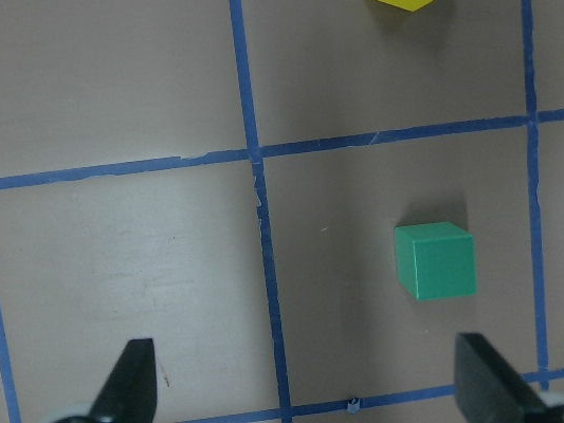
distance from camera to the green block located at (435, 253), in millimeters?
388 mm
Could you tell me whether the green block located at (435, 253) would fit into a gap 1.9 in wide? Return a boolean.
false
